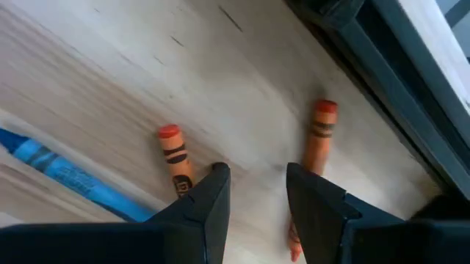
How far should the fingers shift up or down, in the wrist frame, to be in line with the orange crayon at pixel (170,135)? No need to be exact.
22 mm up.

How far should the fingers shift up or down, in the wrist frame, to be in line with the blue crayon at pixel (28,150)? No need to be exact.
19 mm up.

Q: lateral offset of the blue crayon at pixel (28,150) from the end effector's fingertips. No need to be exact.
88 mm left.

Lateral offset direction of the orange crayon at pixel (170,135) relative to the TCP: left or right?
Left.

